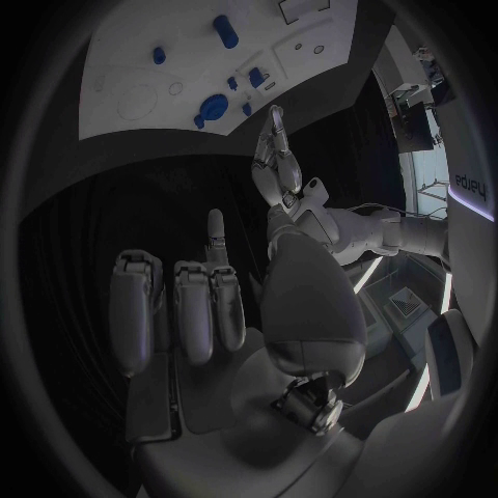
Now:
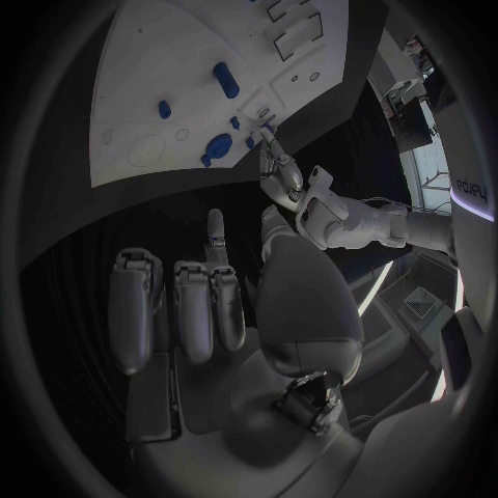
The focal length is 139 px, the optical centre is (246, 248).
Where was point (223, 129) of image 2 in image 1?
[219, 88]
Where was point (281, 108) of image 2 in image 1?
[282, 77]
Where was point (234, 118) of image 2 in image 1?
[232, 79]
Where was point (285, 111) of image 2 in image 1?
[286, 81]
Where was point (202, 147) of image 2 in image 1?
[196, 106]
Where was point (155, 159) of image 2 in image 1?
[145, 113]
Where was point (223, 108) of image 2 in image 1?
[221, 65]
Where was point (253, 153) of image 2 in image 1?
[250, 123]
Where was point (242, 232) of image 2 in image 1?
[233, 207]
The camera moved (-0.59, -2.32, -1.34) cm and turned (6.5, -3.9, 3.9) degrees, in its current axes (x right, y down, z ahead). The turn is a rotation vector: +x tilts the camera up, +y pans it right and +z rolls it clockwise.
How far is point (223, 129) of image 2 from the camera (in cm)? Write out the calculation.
In image 1: (219, 88)
Lens distortion: too large to triangulate
Estimated depth ~ 23.4 cm
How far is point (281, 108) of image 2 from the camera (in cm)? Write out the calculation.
In image 1: (282, 77)
Lens distortion: too large to triangulate
Estimated depth ~ 24.6 cm
